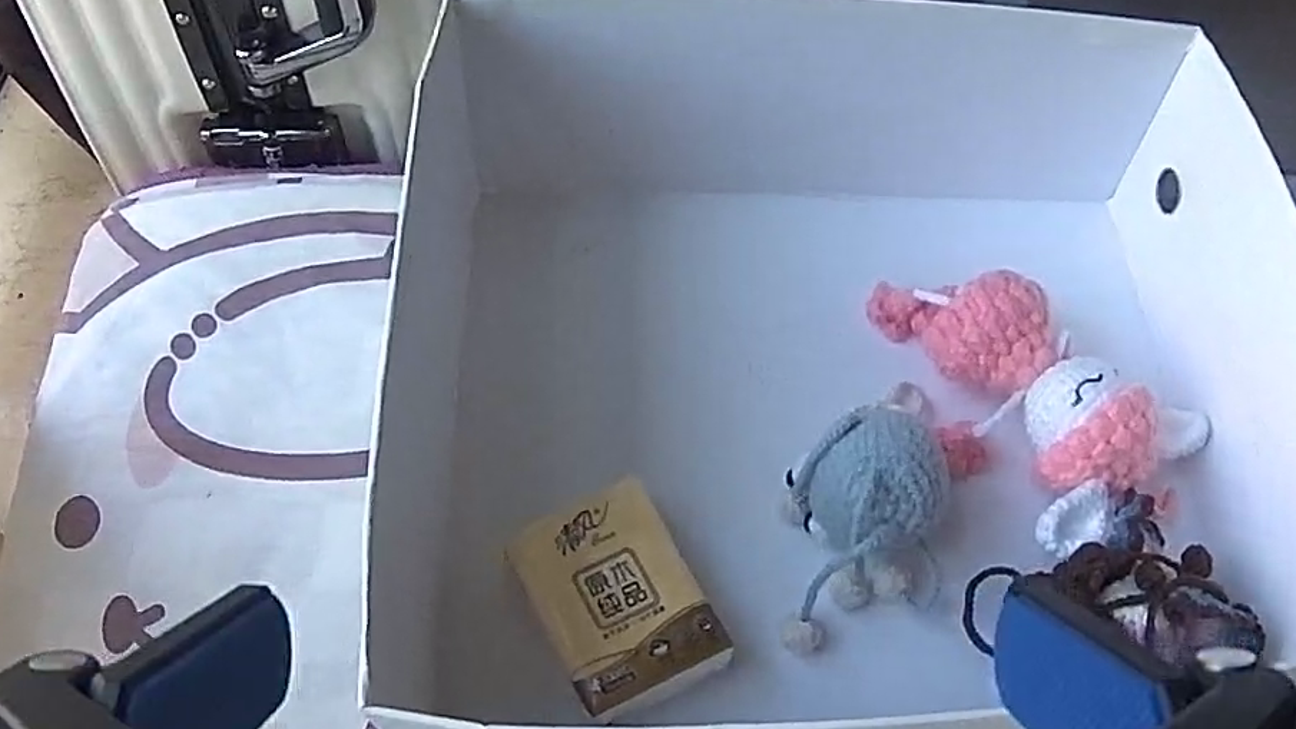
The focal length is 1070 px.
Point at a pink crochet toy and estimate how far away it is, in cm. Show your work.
Pixel: (983, 324)
Opposite edges: (960, 284), (971, 390)
Size in the image = √((971 − 960)² + (390 − 284)²) = 107 px
True size ≈ 4.1 cm
Distance = focal length × true size ÷ size in the image = 1070 × 4.1 ÷ 107 = 41.0 cm
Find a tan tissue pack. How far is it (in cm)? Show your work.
Pixel: (625, 592)
Opposite edges: (569, 508), (663, 685)
Size in the image = √((663 − 569)² + (685 − 508)²) = 200 px
True size ≈ 6.8 cm
Distance = focal length × true size ÷ size in the image = 1070 × 6.8 ÷ 200 = 36.4 cm
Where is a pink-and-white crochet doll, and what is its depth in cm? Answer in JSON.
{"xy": [1097, 434], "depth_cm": 35.8}
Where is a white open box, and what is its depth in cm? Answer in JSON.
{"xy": [789, 62], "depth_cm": 40.2}
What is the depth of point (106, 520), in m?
0.392
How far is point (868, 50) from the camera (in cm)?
39.7
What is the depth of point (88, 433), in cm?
41.4
